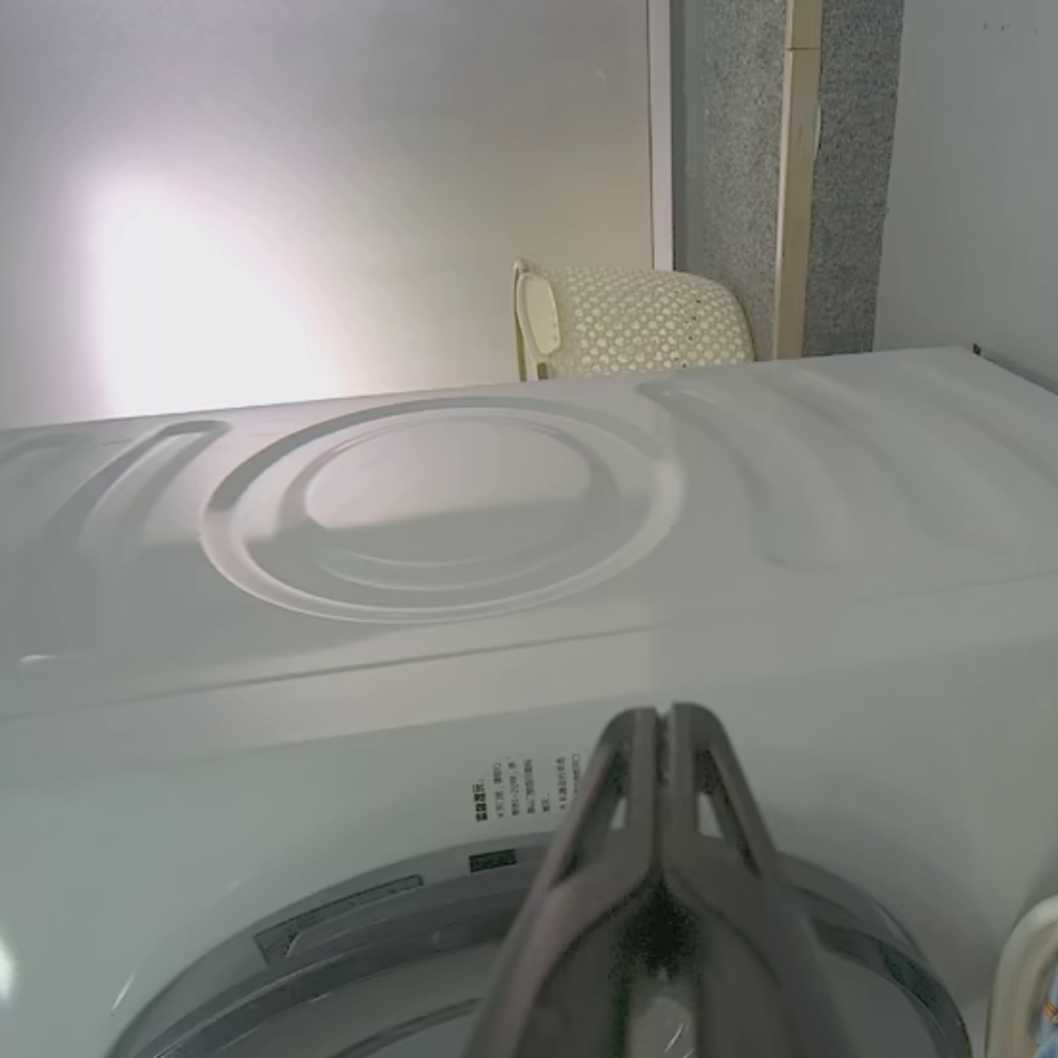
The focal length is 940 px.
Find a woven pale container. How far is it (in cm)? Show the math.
Pixel: (632, 320)
Endpoints: (517, 320), (741, 307)
Apparent span = √((741 - 517)² + (320 - 307)²) = 224 px
Physical span ≈ 25.0 cm
Depth = focal length · physical span / apparent span = 940 · 25.0 / 224 = 104.9 cm
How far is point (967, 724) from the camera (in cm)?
44.1
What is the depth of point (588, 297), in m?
1.020
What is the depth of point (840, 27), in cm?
90.2
